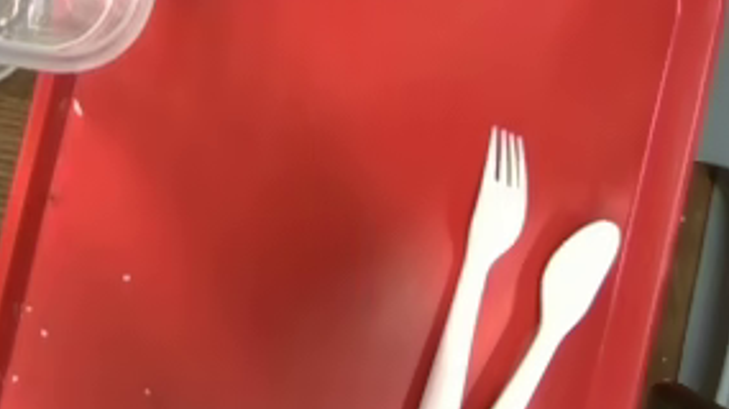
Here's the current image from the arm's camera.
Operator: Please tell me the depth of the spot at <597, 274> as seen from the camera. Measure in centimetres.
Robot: It's 39.1 cm away.
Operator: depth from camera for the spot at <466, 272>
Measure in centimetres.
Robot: I'd say 35.6 cm.
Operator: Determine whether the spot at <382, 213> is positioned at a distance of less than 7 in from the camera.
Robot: nope
